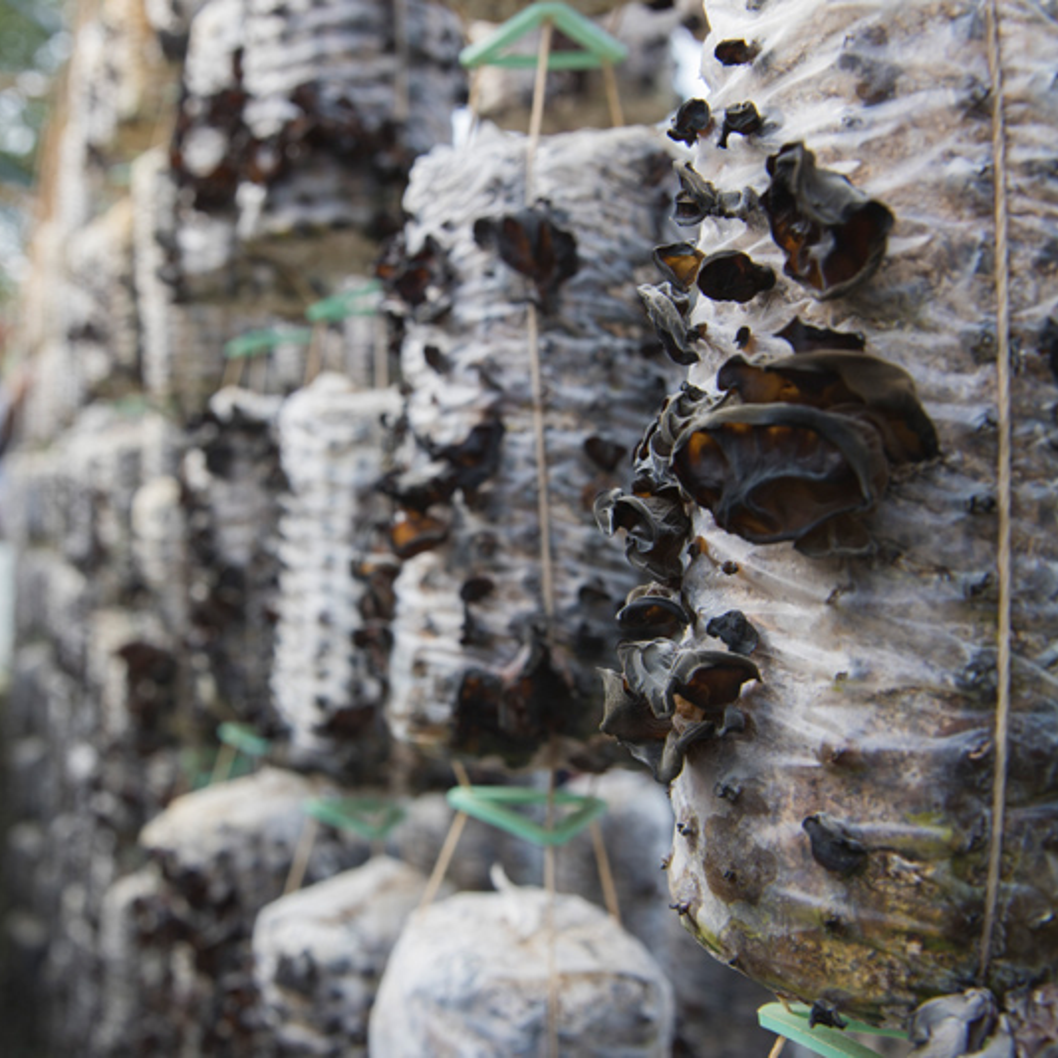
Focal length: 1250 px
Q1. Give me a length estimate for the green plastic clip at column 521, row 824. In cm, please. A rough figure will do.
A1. 6 cm

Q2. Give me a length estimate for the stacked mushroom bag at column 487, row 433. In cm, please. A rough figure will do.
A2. 22 cm

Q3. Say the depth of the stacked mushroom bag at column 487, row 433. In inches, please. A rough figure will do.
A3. 18 in

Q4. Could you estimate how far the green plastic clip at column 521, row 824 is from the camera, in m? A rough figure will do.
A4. 0.47 m

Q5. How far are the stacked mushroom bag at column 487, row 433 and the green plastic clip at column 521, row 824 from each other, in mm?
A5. 149 mm

